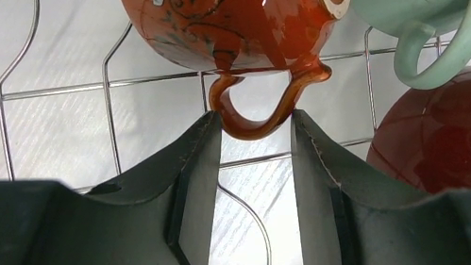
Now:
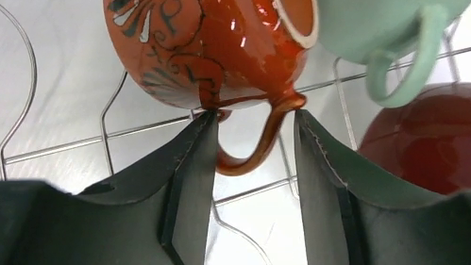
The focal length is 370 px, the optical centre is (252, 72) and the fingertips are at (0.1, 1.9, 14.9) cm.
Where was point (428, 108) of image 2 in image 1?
[462, 94]
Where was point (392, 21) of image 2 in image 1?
out of view
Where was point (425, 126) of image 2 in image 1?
[455, 114]
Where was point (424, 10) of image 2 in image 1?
out of view
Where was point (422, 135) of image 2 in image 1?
[450, 123]
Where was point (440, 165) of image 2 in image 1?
[467, 159]
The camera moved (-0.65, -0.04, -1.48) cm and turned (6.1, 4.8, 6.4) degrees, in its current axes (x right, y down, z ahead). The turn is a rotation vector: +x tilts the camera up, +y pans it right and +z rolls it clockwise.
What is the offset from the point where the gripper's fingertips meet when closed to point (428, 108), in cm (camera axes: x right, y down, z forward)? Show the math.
In image 1: (462, 94)
Lens distortion: small
With the camera's turn undone = (462, 94) rotated by (-6.1, -4.8, -6.4) degrees = (428, 111)
Disparity in y = 111 - 108 = 3 px, too small to triangulate
Depth by eye: about 16.6 cm
Right of the camera = (x - centre x) * depth / focal length = (428 - 252) * 16.6 / 370 = 7.9 cm
Down from the camera = (y - centre y) * depth / focal length = (108 - 72) * 16.6 / 370 = 1.6 cm
Offset = (right, down, depth) - fingertips = (7.9, 1.6, 16.6) - (0.1, 1.9, 14.9) = (7.8, -0.3, 1.7) cm
Between the fingers? no
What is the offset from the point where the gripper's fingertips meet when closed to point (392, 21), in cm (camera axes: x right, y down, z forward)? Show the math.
In image 1: out of view, so can't triangulate
Depth by eye: about 14.9 cm
Right of the camera = (x - centre x) * depth / focal length = (392 - 252) * 14.9 / 370 = 5.6 cm
Down from the camera = (y - centre y) * depth / focal length = (21 - 72) * 14.9 / 370 = -2.1 cm
Offset = (right, down, depth) - fingertips = (5.6, -2.1, 14.9) - (0.1, 1.9, 14.9) = (5.5, -4.0, 0.0) cm
Between the fingers? no
